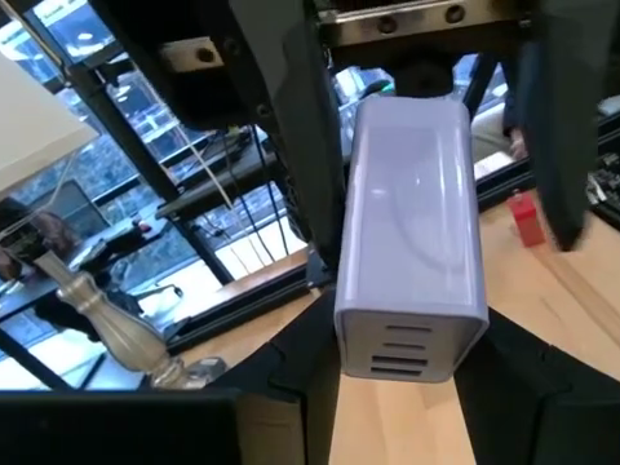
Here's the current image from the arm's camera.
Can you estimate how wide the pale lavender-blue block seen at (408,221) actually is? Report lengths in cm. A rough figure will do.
3 centimeters
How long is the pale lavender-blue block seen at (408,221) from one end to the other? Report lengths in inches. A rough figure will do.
3 inches
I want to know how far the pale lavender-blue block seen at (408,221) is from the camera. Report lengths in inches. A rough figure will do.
3 inches
